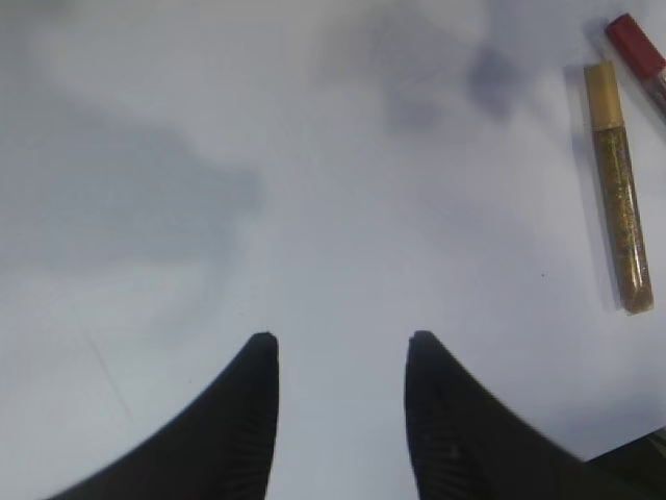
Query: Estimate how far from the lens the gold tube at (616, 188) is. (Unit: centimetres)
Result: Relative to the camera, the gold tube at (616, 188) sits at a depth of 25.8 centimetres.
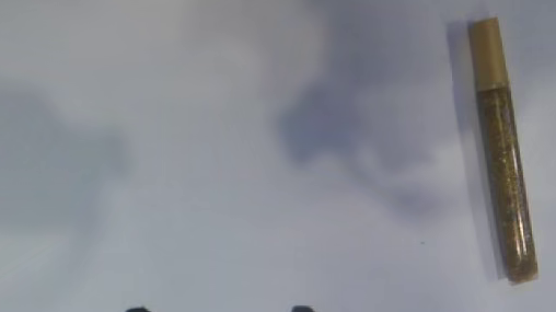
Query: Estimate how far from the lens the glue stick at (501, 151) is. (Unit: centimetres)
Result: Relative to the camera, the glue stick at (501, 151) sits at a depth of 25.8 centimetres.
